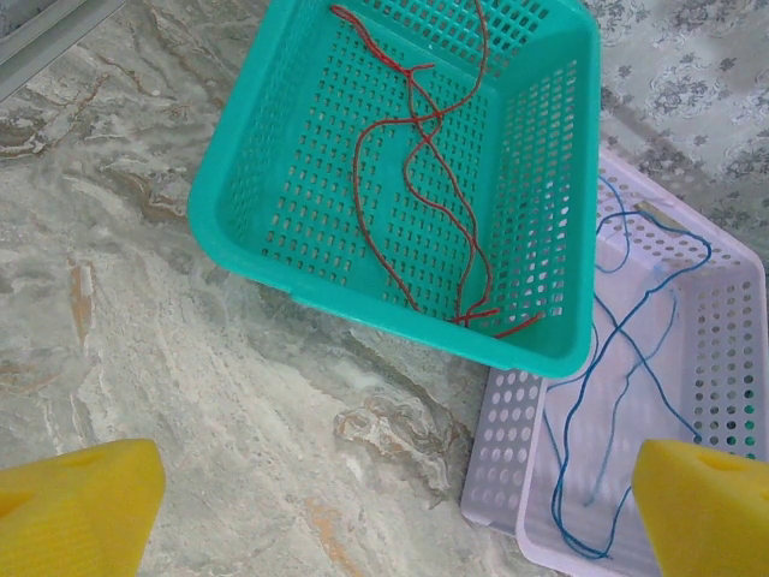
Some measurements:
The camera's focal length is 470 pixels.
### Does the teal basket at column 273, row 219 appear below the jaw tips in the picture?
No.

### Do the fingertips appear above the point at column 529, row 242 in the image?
No.

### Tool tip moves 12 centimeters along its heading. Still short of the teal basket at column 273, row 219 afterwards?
Yes.

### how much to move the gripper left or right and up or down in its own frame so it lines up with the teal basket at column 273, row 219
Left by 9.3 centimeters; down by 3.4 centimeters.

